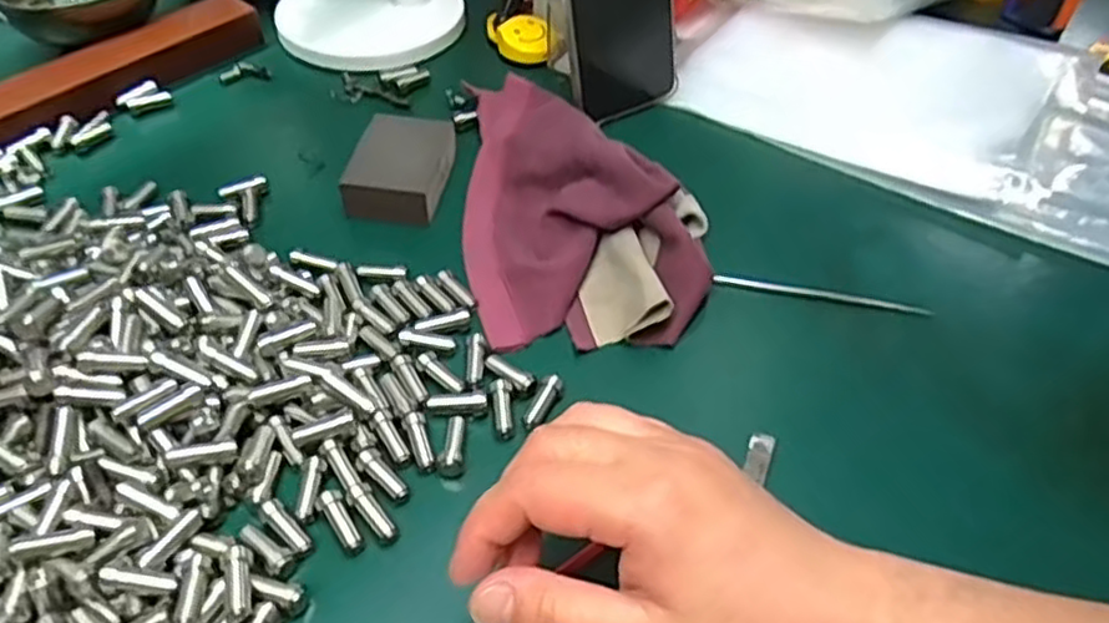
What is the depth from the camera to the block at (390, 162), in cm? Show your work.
Edge pixels: (344, 170), (452, 169)
True size across the line of sight ~ 6.2 cm
Size in the image = sqrt((452 - 344)**2 + (170 - 169)**2) = 108 px
Focal length ~ 820 px
Depth = focal length * true size / size in the image = 820 * 6.2 / 108 = 47.1 cm
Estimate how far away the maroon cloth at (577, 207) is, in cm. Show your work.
Edge pixels: (514, 73), (514, 350)
True size across the line of sight ~ 15.4 cm
Size in the image = 350 - 73 = 277 px
Depth = focal length * true size / size in the image = 820 * 15.4 / 277 = 45.6 cm
